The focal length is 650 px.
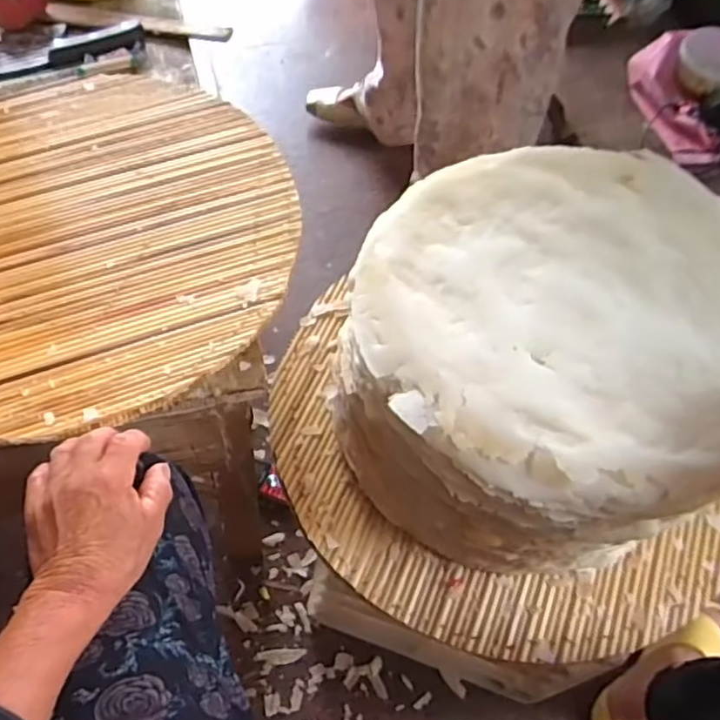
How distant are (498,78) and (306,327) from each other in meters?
0.453

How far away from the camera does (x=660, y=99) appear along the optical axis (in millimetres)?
1464

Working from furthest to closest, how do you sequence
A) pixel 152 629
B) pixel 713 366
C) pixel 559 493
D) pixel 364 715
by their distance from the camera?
pixel 364 715 → pixel 713 366 → pixel 559 493 → pixel 152 629

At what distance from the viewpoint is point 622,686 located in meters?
0.829

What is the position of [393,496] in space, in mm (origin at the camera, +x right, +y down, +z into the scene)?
(30, 135, 634)

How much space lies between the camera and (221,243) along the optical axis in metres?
0.602

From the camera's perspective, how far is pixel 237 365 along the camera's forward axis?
1.761 feet

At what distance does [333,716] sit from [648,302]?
2.033 feet

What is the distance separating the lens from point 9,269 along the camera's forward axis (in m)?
0.564

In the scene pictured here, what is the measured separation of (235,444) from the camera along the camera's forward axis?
64.0 cm

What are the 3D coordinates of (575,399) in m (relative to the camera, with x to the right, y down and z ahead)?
(0.162, 0.033, 0.530)

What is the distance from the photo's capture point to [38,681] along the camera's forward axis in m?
0.338

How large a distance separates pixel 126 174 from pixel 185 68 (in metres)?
0.205

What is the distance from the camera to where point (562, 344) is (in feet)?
1.819

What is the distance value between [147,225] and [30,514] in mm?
299

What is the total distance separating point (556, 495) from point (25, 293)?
0.469 m

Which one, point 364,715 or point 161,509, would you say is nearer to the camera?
point 161,509

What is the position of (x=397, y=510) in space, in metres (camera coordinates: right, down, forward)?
(0.035, 0.150, 0.642)

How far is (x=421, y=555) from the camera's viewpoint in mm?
652

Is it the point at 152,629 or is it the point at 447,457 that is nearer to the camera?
the point at 152,629

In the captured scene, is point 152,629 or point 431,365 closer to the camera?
point 152,629

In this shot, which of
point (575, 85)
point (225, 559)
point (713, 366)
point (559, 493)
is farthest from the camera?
point (575, 85)

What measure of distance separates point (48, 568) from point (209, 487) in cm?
29.5
